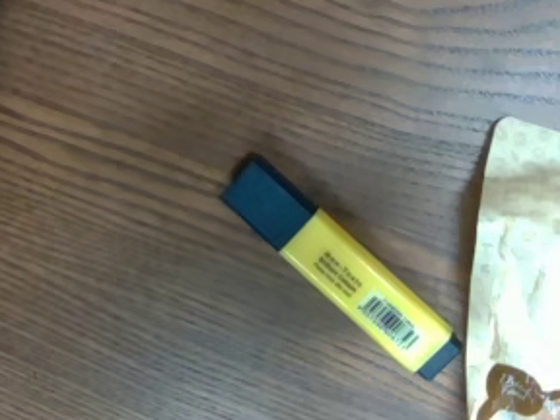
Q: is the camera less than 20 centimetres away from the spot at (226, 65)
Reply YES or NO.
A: NO
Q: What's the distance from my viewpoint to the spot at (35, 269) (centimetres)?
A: Close to 28.7 centimetres.
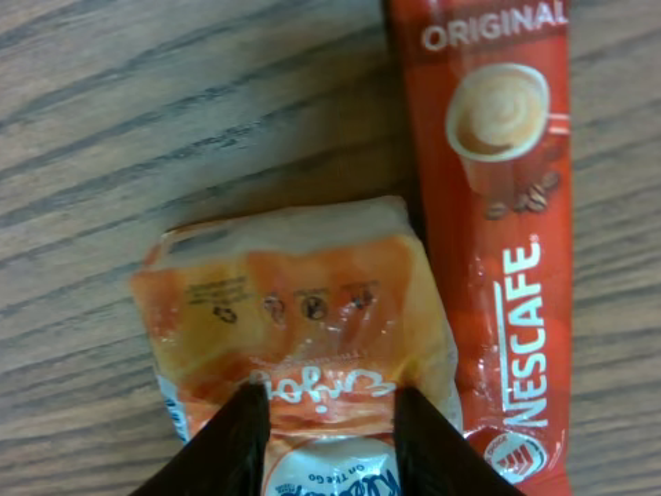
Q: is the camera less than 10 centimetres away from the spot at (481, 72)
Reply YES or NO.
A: YES
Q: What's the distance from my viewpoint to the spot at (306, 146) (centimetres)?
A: Close to 9.0 centimetres.
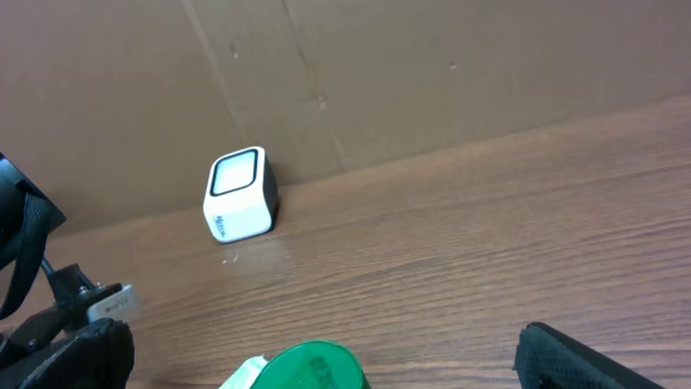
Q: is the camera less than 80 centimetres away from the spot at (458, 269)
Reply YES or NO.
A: YES
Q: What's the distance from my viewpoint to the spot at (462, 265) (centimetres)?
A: Close to 37.8 centimetres.
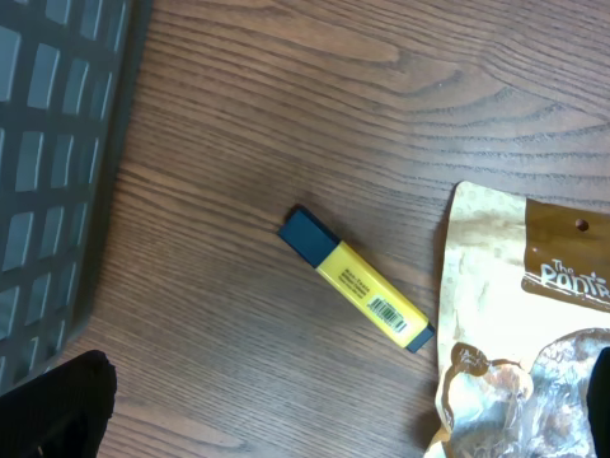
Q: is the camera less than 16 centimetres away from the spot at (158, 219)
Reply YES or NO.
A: NO
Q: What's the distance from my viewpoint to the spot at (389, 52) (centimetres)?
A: Close to 24.7 centimetres.
